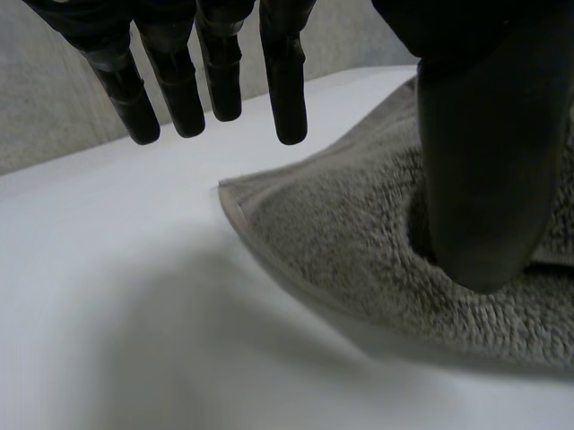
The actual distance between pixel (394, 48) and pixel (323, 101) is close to 609 millimeters.
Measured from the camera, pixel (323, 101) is 577 millimeters away.
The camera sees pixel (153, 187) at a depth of 341 millimeters.
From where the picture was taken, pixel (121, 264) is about 222 millimeters away.
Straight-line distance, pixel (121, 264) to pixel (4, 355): 73 millimeters.
